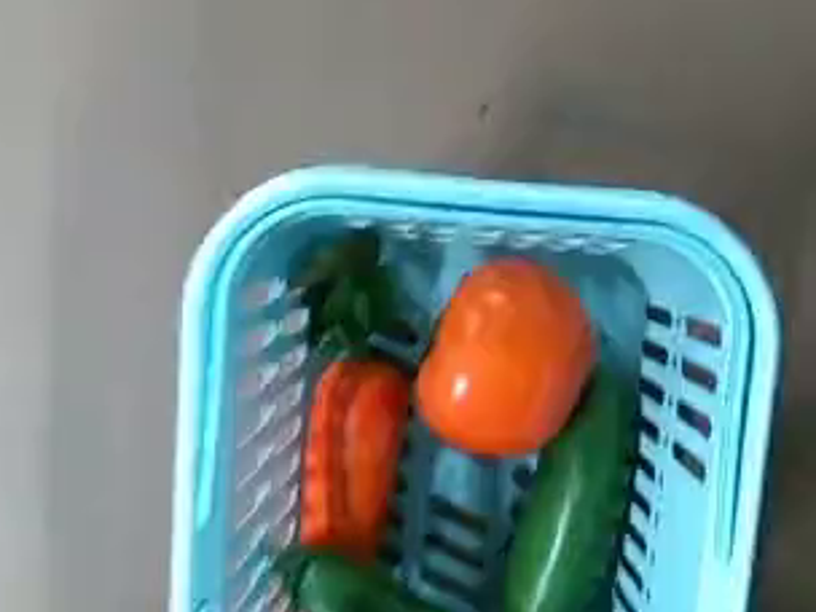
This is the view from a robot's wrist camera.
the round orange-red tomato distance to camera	42 cm.
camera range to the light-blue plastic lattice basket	38 cm.
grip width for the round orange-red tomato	7 cm.
